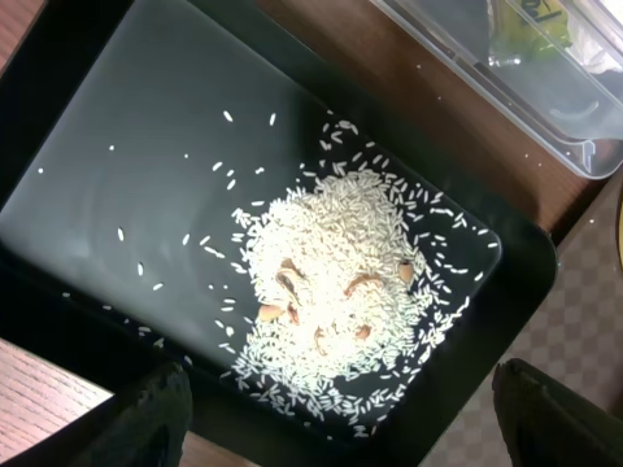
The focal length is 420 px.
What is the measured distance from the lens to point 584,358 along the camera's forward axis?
274 mm

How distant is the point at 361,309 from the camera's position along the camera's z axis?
0.815ft

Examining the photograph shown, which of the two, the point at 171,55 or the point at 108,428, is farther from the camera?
the point at 171,55

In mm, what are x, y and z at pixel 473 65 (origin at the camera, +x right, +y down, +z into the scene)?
(90, -94, 229)

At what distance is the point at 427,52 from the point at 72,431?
0.232m

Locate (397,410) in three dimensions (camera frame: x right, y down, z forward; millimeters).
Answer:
(56, 114, 266)

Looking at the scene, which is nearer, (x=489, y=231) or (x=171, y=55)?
(x=171, y=55)

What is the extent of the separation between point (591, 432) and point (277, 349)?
205 millimetres

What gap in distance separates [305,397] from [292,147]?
15.1 cm

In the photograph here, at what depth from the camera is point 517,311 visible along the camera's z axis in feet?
0.770

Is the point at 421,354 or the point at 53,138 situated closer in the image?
the point at 53,138

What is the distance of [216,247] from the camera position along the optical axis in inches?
9.30

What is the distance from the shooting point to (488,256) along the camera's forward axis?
9.98 inches

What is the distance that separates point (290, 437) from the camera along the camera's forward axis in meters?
0.254

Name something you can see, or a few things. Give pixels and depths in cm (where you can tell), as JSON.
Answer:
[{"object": "snack wrapper", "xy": [525, 26]}, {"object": "black tray", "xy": [116, 169], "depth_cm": 22.5}, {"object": "clear tub", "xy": [570, 117]}]

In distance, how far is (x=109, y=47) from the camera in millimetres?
214

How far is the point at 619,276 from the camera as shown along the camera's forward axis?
0.868 ft

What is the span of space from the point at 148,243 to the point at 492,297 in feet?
0.666
